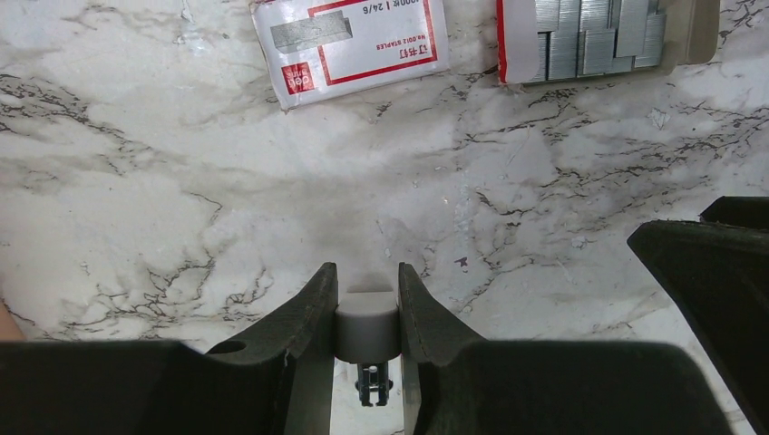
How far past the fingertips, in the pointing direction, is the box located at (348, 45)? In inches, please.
around 2.4 inches

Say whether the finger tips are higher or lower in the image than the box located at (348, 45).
lower

